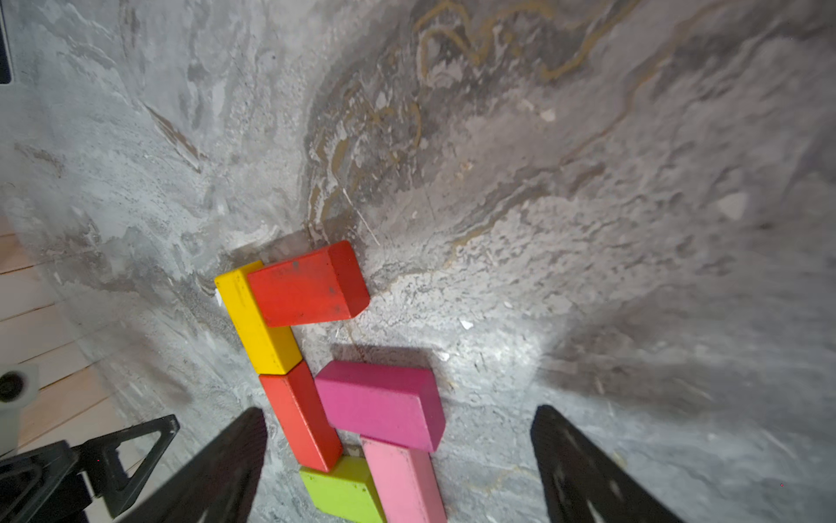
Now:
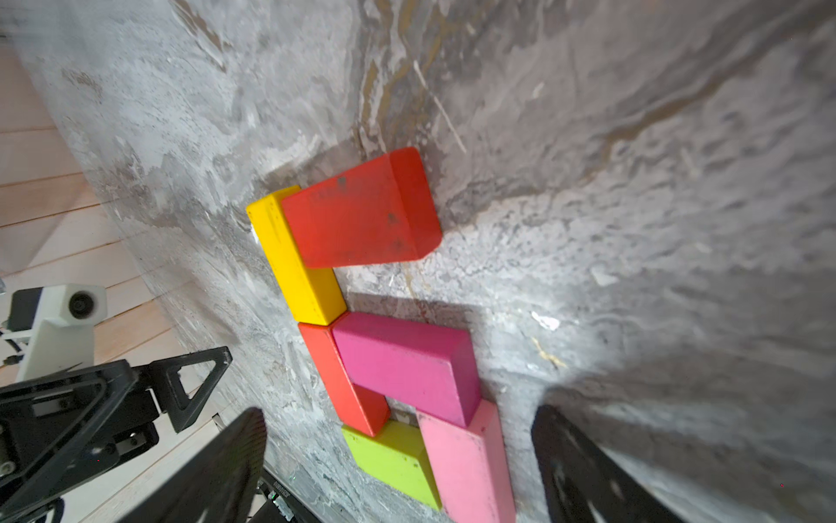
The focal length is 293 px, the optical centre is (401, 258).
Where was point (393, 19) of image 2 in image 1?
[328, 163]
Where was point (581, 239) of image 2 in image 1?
[451, 300]
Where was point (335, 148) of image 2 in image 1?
[290, 235]
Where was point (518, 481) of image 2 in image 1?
[444, 487]
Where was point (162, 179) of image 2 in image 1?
[122, 248]
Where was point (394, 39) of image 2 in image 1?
[329, 174]
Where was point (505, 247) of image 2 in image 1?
[410, 306]
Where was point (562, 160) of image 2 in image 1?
[433, 253]
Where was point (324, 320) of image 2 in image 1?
[283, 370]
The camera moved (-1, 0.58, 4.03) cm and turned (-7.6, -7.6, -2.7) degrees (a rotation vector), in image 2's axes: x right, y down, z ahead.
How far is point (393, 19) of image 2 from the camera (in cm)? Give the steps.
Same point in image 1: (328, 163)
Lens distortion: small, but non-square pixels can throw off triangulation
Estimated depth ≈ 7.8 cm
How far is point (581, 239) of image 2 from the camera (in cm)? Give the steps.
Same point in image 1: (451, 300)
Lens distortion: small
Corrected for the turn = (451, 300) rotated by (7.6, 7.6, 2.7) degrees = (490, 265)
Disparity in x = 490 - 581 = -91 px
Pixels from centre = 490 - 401 = 89 px
Depth = (focal length × move right - pixels from centre × move ahead) / disparity = (293 × (-1) - 89 × 4.03) / (-91) = (-293 - 358.67) / (-91) = -651.67 / (-91) = 7.2 cm
